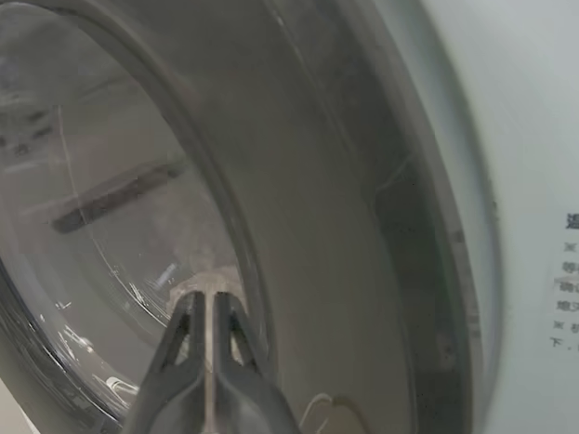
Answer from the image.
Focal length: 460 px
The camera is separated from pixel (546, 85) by 0.128m.
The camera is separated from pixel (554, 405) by 0.155m.
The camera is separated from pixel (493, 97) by 0.134m.
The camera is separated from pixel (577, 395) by 0.150m.
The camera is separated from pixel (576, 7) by 0.119m.
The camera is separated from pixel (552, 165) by 0.133m.
